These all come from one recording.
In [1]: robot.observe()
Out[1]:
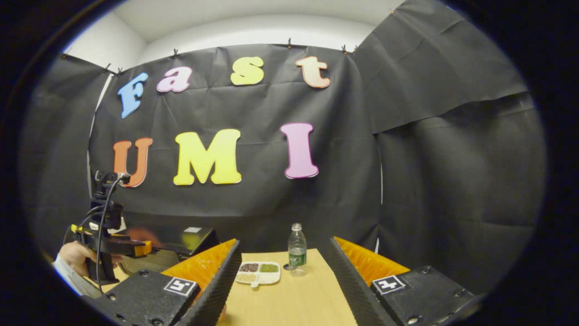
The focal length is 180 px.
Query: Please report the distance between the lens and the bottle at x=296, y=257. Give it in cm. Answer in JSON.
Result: {"estimate_cm": 50.5}
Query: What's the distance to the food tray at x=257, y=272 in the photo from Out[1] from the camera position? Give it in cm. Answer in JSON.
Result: {"estimate_cm": 50.4}
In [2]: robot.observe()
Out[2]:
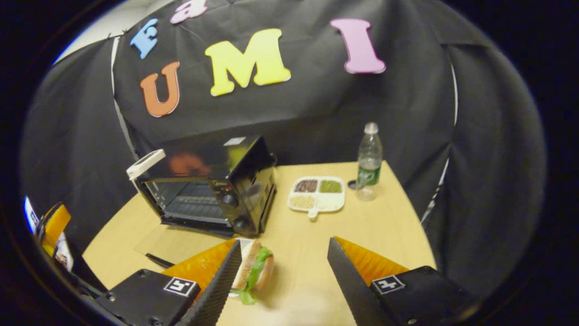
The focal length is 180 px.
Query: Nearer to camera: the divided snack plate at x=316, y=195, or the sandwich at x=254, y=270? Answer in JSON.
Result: {"estimate": "sandwich"}
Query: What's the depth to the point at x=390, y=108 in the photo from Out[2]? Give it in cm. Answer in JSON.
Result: {"estimate_cm": 60.8}
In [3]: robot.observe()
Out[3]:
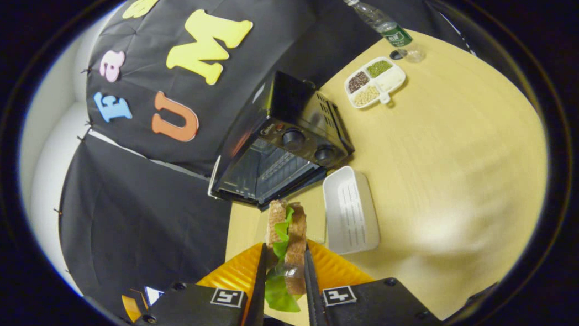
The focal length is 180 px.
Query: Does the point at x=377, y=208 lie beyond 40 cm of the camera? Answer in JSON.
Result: {"estimate": false}
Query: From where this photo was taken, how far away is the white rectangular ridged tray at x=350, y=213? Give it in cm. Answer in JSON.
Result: {"estimate_cm": 27.4}
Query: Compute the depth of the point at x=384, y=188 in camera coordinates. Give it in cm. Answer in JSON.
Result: {"estimate_cm": 25.5}
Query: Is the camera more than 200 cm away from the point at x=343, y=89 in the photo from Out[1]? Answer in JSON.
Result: {"estimate": false}
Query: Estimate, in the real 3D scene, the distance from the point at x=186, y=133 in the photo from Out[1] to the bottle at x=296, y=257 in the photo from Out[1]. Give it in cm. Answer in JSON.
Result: {"estimate_cm": 83.1}
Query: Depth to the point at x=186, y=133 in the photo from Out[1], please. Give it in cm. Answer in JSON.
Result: {"estimate_cm": 81.1}
